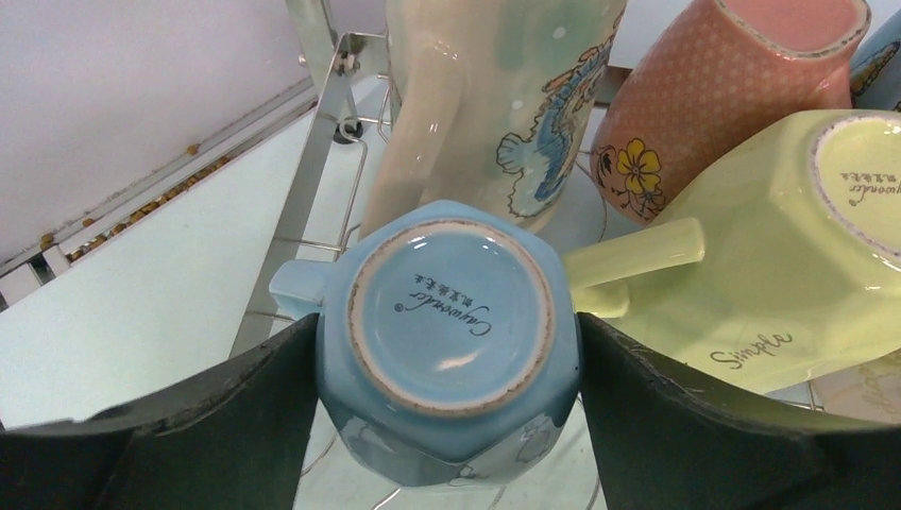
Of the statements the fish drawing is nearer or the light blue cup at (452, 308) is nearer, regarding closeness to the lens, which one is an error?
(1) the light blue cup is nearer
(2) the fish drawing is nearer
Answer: 2
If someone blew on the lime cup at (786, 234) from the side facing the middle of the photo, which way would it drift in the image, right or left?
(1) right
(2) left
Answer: 1
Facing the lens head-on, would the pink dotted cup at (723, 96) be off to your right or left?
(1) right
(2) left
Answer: 2
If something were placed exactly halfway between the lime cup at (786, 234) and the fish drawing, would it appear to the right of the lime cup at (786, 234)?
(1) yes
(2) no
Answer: 2
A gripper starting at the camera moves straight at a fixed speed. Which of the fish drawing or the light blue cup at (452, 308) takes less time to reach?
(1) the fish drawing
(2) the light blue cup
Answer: 2
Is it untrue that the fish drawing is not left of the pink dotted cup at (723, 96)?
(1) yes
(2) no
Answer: 1
